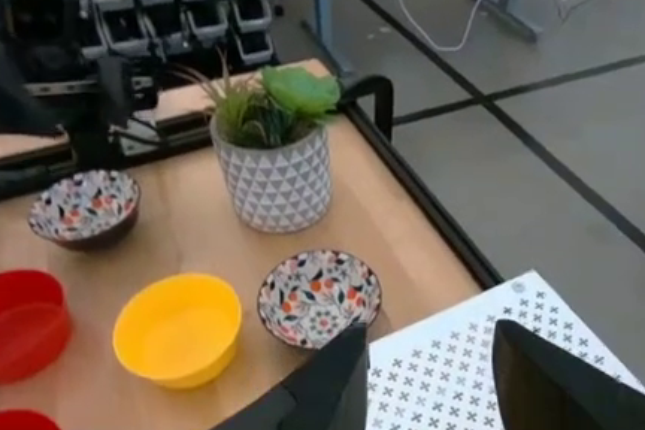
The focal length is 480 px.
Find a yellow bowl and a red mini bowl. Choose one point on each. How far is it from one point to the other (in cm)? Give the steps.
Yellow bowl: at (179, 320), depth ≈ 50.4 cm
Red mini bowl: at (0, 329), depth ≈ 49.7 cm
Gap in the image plane ≈ 18.6 cm
Depth gap = 50.4 − 49.7 = 0.7 cm
Distance = √(gap in the image plane² + depth gap²) = √(18.6² + 0.7²) = 18.6 cm
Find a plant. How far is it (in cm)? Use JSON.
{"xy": [269, 112], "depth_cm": 50.4}
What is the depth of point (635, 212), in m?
1.864
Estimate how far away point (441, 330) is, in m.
0.351
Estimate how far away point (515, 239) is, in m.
1.755
